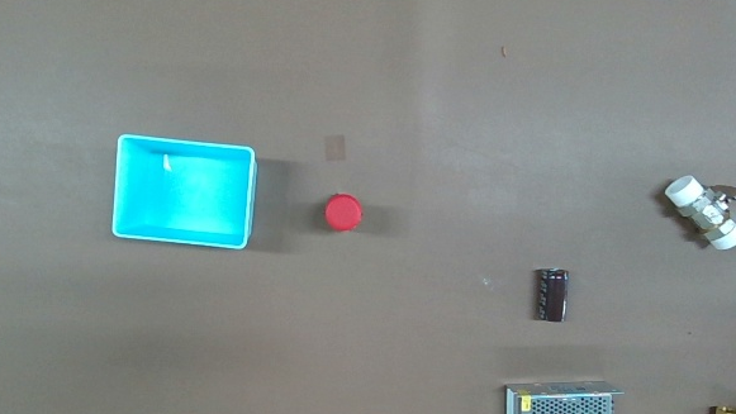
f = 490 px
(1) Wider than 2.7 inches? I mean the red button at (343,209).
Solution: no
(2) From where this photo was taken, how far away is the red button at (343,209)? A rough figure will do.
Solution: 0.52 meters
